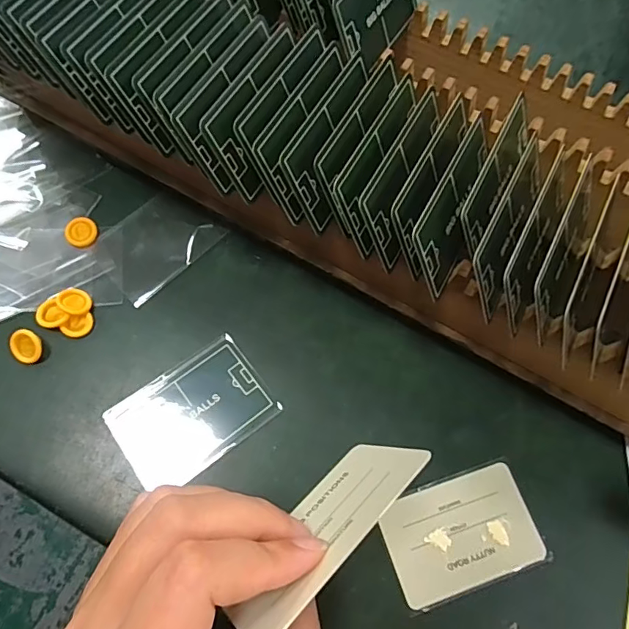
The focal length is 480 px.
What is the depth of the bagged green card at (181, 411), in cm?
28.4
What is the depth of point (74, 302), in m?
0.297
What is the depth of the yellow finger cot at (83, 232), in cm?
32.1
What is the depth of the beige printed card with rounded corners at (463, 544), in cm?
26.8
